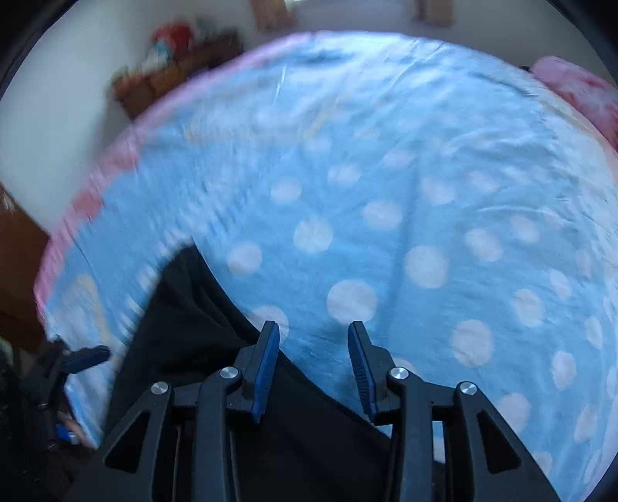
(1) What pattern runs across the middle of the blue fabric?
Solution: White polka dots
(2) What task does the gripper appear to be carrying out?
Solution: It seems to be handling a piece of black cloth, perhaps to fold or move it.
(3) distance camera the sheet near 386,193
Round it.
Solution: About 7in
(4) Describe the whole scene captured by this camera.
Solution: A two-jawed black gripper with blue inner pads reaches over a dark piece of cloth lying on a light blue, dotted bedspread with pink along its edge. Behind it are a pale wall and a blurry brown wooden object with colorful items on top.
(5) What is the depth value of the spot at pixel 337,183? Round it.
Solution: About 8in
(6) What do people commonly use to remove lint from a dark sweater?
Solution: A lint roller
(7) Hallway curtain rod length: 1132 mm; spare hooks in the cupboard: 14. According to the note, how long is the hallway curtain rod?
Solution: 1132 mm
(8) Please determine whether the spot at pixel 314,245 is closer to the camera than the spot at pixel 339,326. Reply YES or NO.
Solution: NO
